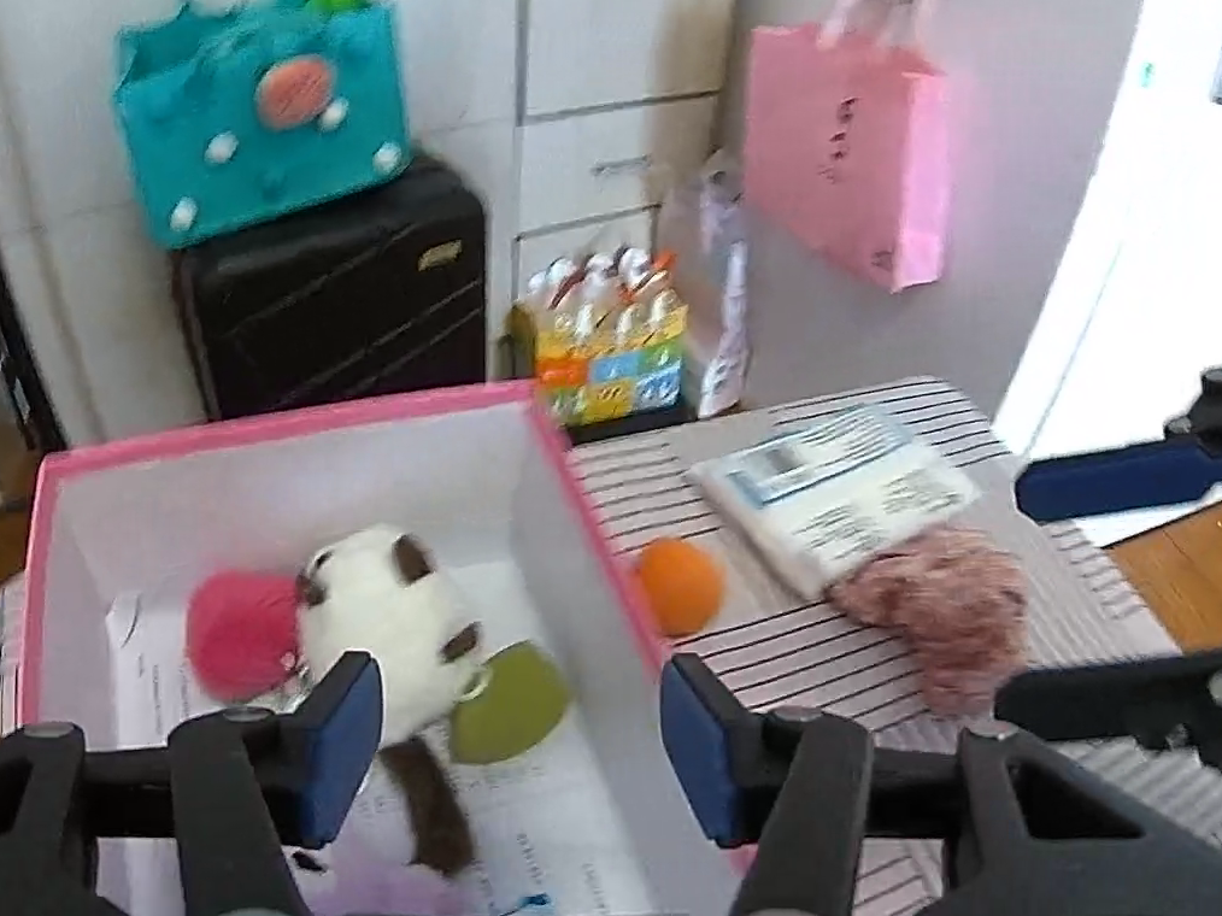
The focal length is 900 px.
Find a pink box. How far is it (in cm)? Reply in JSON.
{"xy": [604, 759], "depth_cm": 34.7}
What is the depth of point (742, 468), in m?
0.463
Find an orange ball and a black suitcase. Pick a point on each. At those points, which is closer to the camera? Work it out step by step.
Orange ball: at (680, 583), depth ≈ 39.7 cm
Black suitcase: at (334, 299), depth ≈ 96.0 cm
Compare the depths: 39.7 < 96.0
Answer: orange ball
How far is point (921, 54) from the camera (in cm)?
88.4
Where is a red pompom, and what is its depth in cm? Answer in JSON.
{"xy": [242, 628], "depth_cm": 35.5}
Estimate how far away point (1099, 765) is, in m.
0.355
